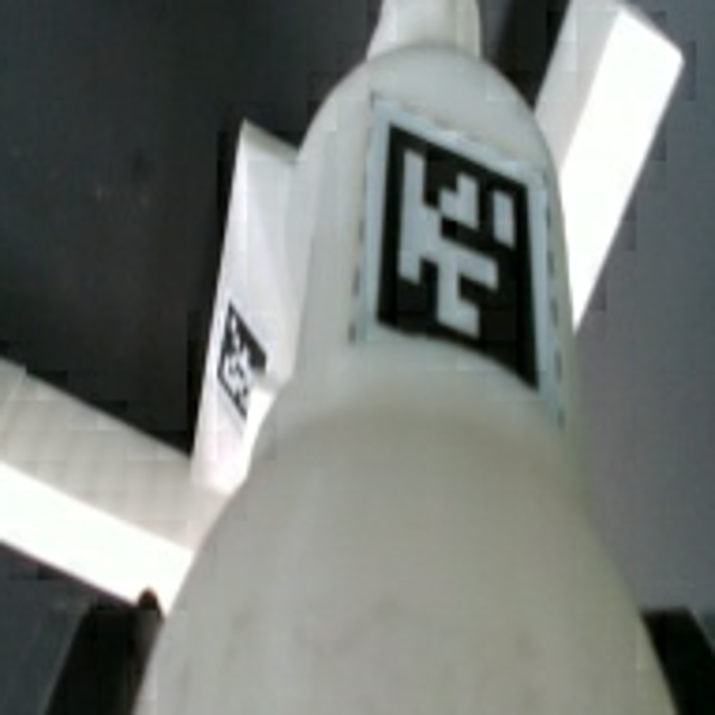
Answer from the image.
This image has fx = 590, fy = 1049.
Q: From this vantage point, how far off is the point at (x=155, y=159)?
A: 199 millimetres
Q: Find the distance between the point at (x=106, y=469) and the camera.
A: 215 millimetres
Q: Tell me how far into the scene the point at (x=110, y=87) sits, measured from the camera.
A: 191 millimetres
Q: Estimate how far from the lens the point at (x=656, y=323) is.
A: 225 millimetres
Q: How far off is the point at (x=155, y=159) from the point at (x=106, y=469)?
A: 67 millimetres
